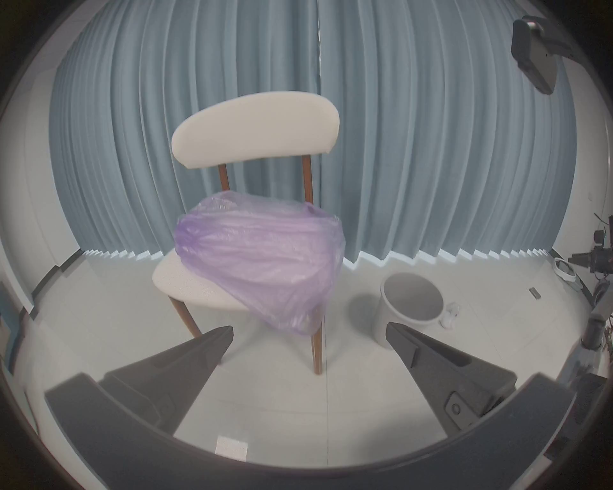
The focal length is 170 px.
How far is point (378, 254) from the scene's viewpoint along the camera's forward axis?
0.939 meters

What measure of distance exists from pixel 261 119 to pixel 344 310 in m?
0.770

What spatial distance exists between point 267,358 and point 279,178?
0.756 m

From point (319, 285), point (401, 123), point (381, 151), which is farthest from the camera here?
point (381, 151)

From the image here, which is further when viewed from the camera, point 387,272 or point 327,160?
point 387,272

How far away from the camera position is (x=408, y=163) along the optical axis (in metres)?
0.723

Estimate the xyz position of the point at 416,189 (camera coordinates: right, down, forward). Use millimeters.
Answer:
(592, -297, 758)

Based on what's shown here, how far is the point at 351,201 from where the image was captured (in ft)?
2.637

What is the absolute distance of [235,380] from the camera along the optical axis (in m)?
0.450

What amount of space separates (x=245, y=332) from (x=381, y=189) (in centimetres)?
92.5

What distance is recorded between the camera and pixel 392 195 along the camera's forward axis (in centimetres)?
74.9

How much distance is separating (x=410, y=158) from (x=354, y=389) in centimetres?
104.6

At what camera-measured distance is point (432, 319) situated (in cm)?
38.1

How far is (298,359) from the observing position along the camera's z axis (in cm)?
52.8

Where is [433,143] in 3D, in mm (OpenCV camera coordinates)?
(619, -495, 596)

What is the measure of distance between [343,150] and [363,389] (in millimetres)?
976

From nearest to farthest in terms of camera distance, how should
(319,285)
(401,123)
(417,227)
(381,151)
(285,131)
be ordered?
(319,285)
(285,131)
(401,123)
(381,151)
(417,227)

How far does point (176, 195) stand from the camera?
788mm

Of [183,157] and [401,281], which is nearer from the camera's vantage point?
[183,157]

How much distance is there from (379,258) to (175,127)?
135.6cm

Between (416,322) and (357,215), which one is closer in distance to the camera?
(416,322)

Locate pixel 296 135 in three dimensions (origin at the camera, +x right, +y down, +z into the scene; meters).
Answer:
(-0.026, -0.289, 0.383)

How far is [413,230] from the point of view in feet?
2.808
